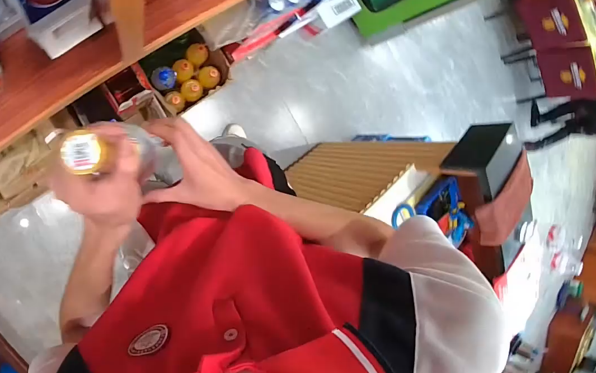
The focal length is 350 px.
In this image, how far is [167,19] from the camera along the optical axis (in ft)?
1.54

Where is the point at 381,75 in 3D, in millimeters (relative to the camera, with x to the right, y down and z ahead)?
(510, -606, 1903)

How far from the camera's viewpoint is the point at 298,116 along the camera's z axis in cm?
171.8

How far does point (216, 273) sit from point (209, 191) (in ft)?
0.41

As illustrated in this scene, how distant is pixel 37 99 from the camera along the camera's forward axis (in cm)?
38.5

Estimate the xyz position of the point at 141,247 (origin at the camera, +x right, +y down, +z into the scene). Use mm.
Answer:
(-246, 107, 515)

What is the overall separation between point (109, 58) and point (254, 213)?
0.30m

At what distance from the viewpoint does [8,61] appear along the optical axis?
0.35m

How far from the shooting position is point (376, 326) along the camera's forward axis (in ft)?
0.79

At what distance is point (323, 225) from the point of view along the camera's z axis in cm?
47.9

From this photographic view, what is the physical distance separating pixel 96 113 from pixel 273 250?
1.03 m

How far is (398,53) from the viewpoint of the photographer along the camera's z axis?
77.46 inches

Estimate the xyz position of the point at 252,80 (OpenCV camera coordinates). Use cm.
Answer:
(-21.7, -52.8, 164.9)

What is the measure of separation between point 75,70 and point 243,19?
2.082ft

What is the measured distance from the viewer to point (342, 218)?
496 mm

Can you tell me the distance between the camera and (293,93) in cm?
173.2
